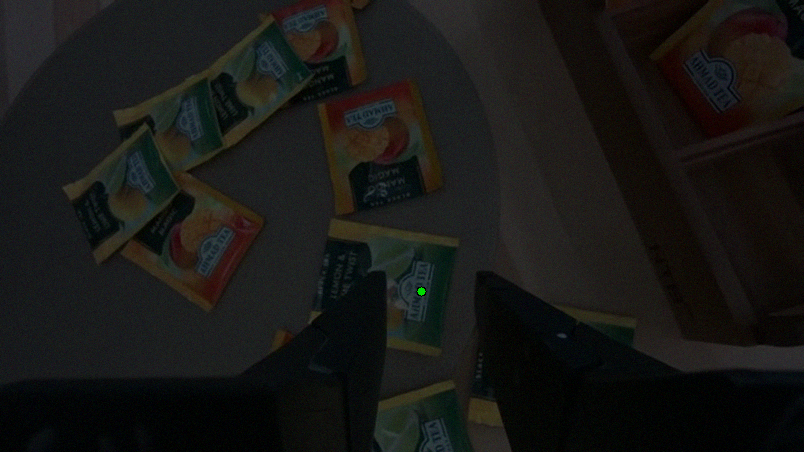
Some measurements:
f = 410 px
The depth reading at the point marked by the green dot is 22.1 centimeters.
